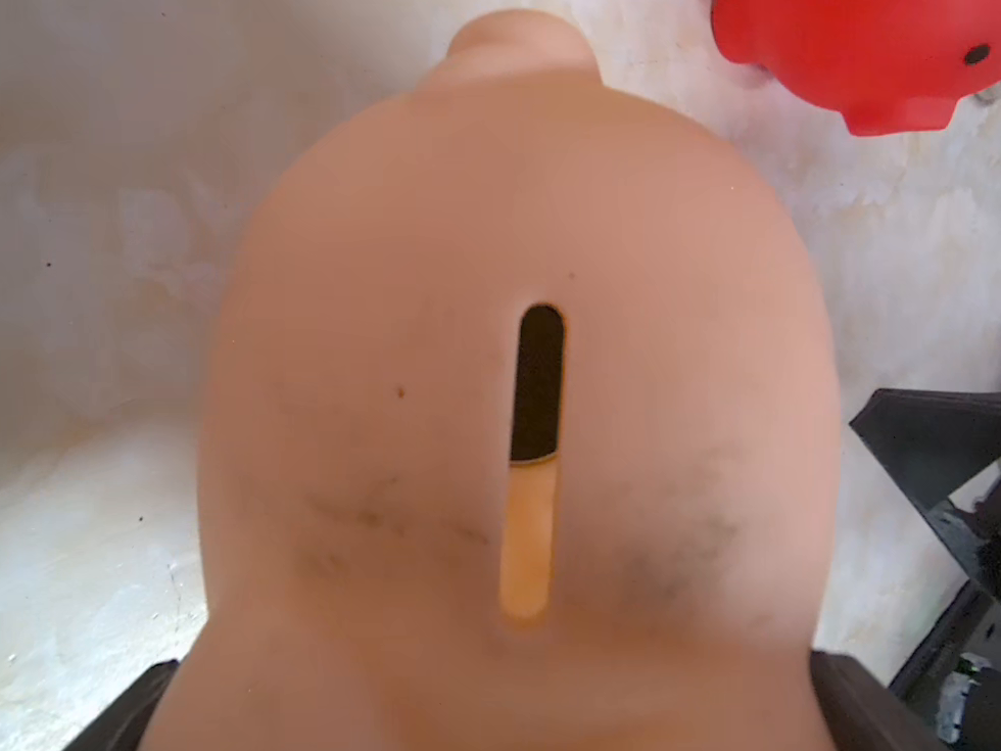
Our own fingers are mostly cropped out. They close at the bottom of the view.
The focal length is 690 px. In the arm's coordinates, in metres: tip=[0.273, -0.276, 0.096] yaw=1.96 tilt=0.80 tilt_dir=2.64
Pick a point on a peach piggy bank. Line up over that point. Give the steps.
Peach piggy bank: at (508, 238)
Where the gripper would land: (488, 704)
Gap right in the image ≈ -0.013 m, after correcting for the viewing angle (in raw pixels, the point is right of the landing spot)
Gap up in the image ≈ 0.058 m
Image right, in the arm's axes = (cos(yaw), sin(yaw)) = (cos(1.96), sin(1.96)) = (-0.379, 0.925)
Image up, in the arm's axes = (-sin(yaw), cos(yaw)) = (-0.925, -0.379)
Move = gap right × image right + gap up × image up = -0.013 × (-0.379, 0.925) + 0.058 × (-0.925, -0.379) = (-0.049, -0.034) m
Goal = tip + move = (0.273, -0.276) + (-0.049, -0.034) = (0.224, -0.310) m
Distance to move = √((-0.049)² + (-0.034)²) = 0.060 m
Lined up to begin with (within 0.02 m)? 0.060 ≥ 0.02, so no
